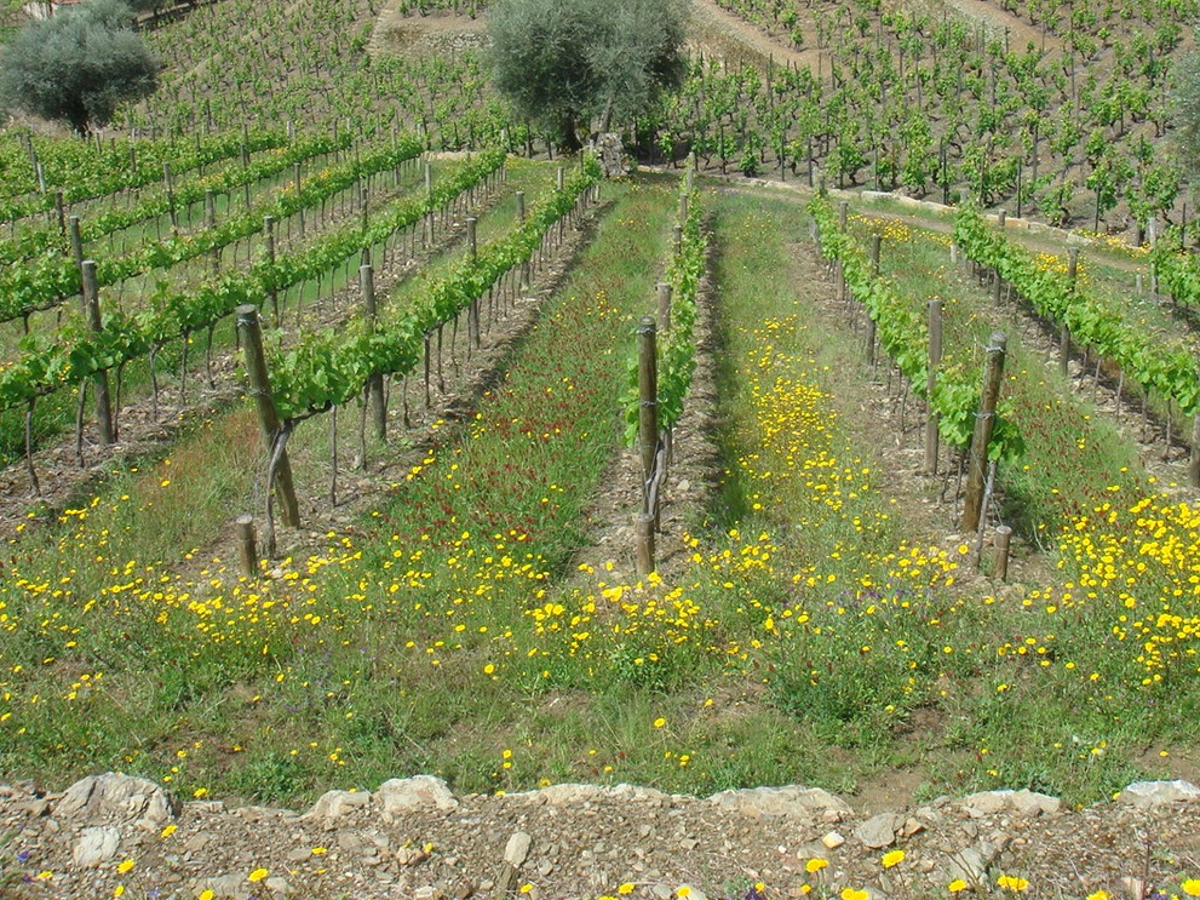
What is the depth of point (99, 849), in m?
5.59
